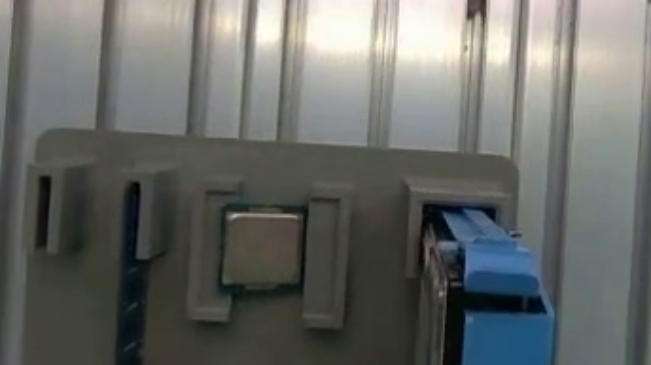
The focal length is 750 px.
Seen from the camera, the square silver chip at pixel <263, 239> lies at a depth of 31.0 centimetres.
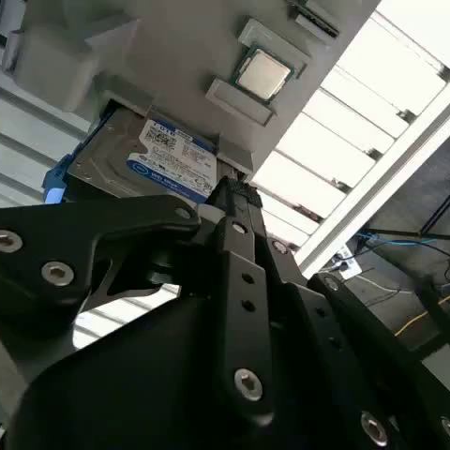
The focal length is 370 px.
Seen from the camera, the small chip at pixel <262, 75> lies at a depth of 27.9 centimetres.
